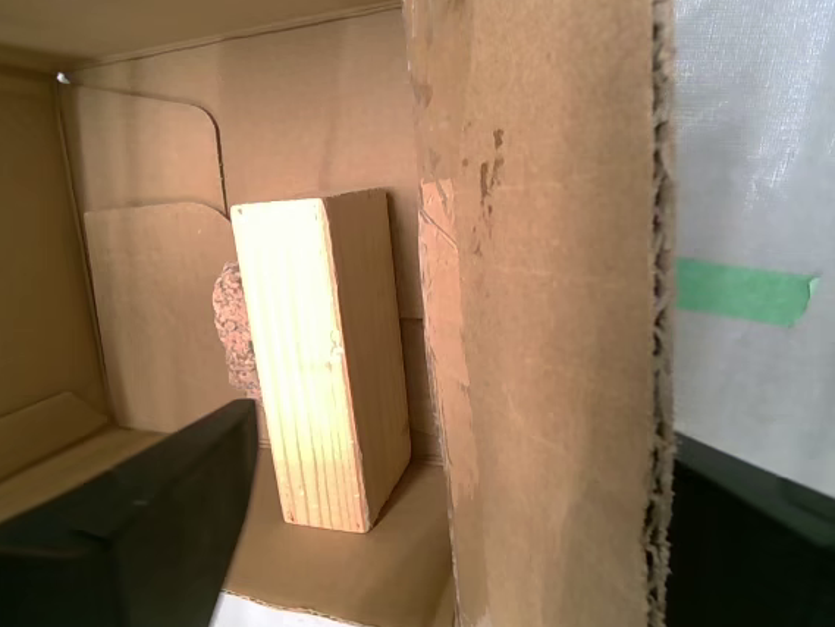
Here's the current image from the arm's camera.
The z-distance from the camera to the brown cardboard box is 28.4 centimetres.
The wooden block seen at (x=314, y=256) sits 18.3 centimetres from the camera.
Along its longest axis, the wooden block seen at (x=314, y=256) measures 11.7 centimetres.
